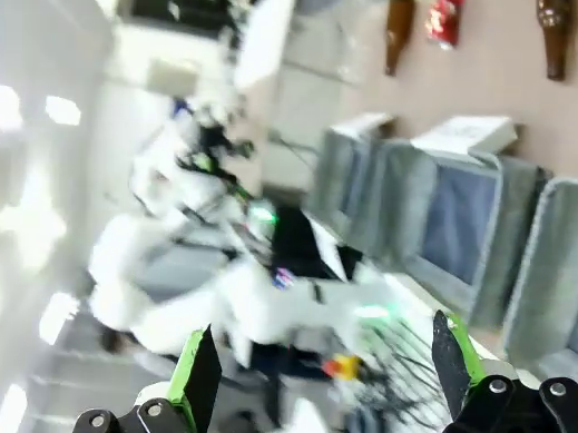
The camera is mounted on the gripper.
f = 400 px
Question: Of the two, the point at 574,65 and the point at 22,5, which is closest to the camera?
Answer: The point at 574,65.

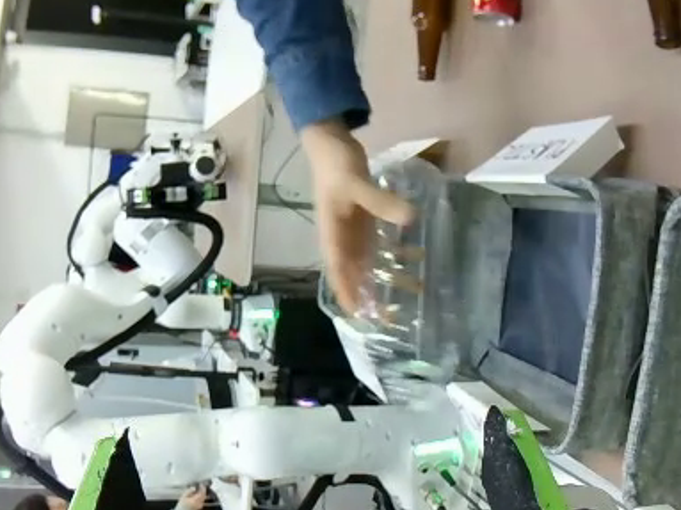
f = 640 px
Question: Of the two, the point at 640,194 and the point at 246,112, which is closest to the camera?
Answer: The point at 640,194.

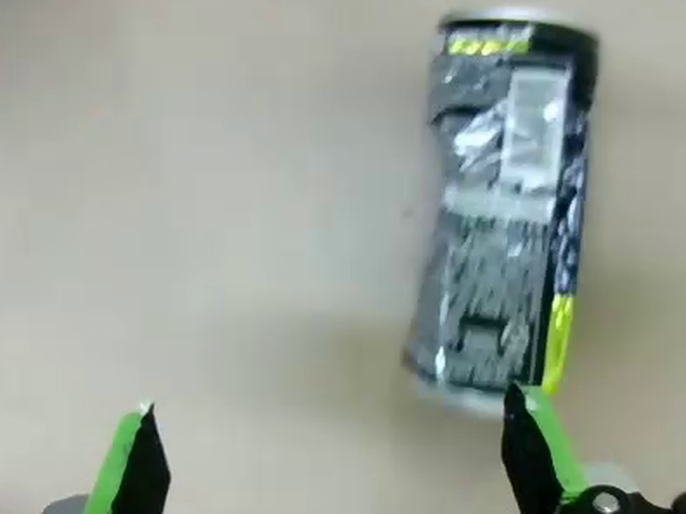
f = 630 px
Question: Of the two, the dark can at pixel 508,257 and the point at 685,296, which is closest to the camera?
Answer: The dark can at pixel 508,257.

